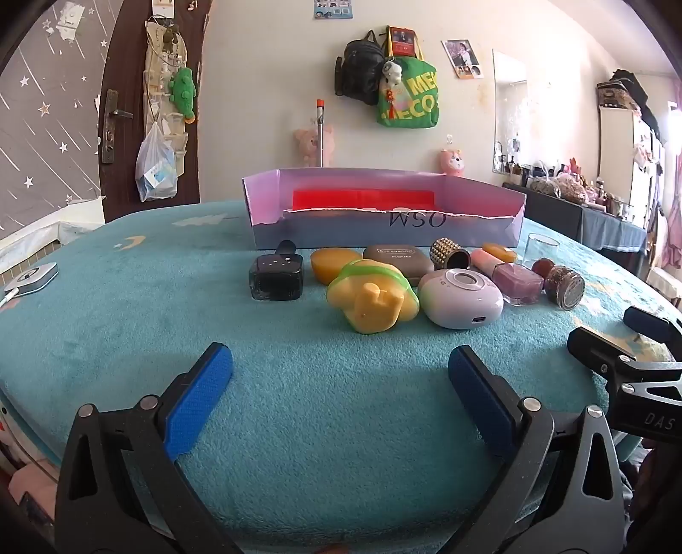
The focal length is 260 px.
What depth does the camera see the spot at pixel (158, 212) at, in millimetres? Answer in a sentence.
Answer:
The spot at pixel (158, 212) appears at a camera distance of 465 millimetres.
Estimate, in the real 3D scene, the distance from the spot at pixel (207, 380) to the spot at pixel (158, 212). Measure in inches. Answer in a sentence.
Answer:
The distance separating the spot at pixel (207, 380) and the spot at pixel (158, 212) is roughly 21.4 inches.
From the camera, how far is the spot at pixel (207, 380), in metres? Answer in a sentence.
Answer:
The distance from the camera to the spot at pixel (207, 380) is 0.082 metres.
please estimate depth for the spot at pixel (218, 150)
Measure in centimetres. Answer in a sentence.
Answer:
The spot at pixel (218, 150) has a depth from the camera of 121.9 centimetres.
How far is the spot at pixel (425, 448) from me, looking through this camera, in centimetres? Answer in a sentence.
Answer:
The spot at pixel (425, 448) lies at roughly 7.2 centimetres from the camera.
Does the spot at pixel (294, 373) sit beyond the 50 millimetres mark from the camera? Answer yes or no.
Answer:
yes
